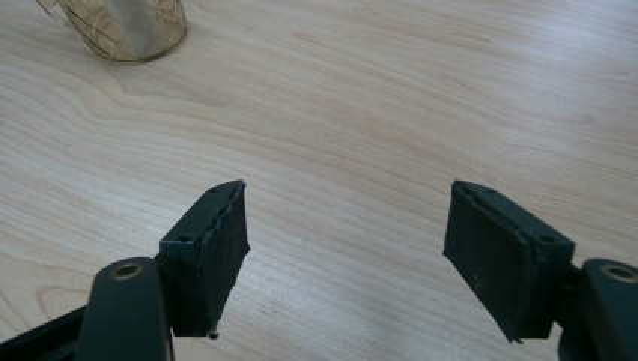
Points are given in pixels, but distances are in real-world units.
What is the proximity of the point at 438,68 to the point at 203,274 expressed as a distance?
8.72 inches

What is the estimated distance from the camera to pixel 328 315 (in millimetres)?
141

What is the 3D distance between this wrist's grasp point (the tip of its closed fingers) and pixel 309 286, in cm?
5.4

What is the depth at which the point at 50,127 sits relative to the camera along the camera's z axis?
196mm

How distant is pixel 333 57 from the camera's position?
0.776ft

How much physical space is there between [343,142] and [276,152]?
0.04 m

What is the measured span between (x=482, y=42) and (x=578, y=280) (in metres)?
0.24

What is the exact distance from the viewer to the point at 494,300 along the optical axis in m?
0.08

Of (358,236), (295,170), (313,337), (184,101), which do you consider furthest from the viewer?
(184,101)

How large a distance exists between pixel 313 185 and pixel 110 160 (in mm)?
116

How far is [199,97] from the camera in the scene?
21.2 cm

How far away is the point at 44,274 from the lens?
5.82 inches

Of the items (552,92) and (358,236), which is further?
(552,92)

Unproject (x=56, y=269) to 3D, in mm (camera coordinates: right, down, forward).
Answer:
(-120, 41, 149)

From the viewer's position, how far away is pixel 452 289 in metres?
0.15

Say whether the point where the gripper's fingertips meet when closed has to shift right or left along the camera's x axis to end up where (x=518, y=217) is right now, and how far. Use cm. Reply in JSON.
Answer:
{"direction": "right", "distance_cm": 3.8}

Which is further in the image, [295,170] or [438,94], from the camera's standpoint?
[438,94]

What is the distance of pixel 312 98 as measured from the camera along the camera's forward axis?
0.700ft

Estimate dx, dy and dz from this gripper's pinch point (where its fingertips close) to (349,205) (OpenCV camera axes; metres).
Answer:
(0.008, 0.004, 0.058)

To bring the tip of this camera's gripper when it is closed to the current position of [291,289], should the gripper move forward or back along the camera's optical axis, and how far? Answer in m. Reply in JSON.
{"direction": "forward", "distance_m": 0.034}

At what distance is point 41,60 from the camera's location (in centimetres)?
22.9

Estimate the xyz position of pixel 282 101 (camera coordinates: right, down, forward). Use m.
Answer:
(-0.023, -0.052, 0.211)

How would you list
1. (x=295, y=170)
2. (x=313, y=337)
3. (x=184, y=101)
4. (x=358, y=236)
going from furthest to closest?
(x=184, y=101)
(x=295, y=170)
(x=358, y=236)
(x=313, y=337)

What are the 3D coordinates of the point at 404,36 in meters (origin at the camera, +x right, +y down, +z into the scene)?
(0.067, -0.112, 0.253)

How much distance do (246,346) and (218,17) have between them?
0.799ft

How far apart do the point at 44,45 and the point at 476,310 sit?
327 mm

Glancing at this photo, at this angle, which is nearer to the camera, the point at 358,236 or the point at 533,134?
the point at 358,236
